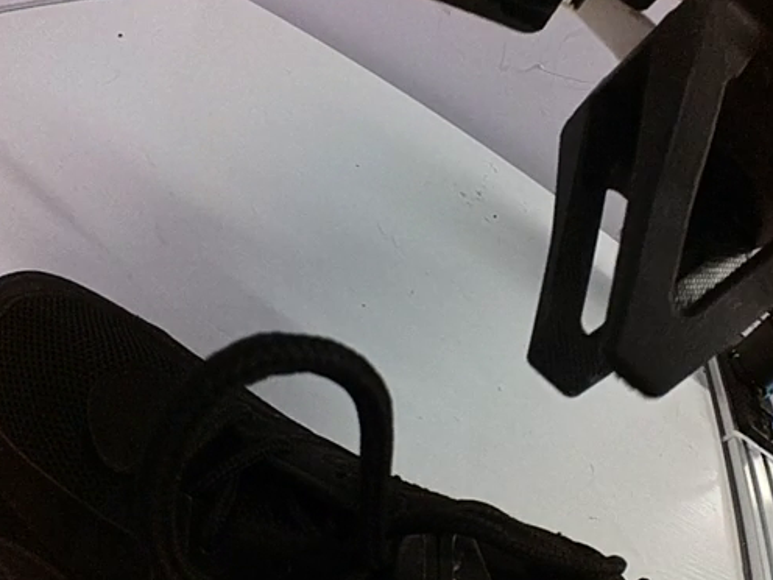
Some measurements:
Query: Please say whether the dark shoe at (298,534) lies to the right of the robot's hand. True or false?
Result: false
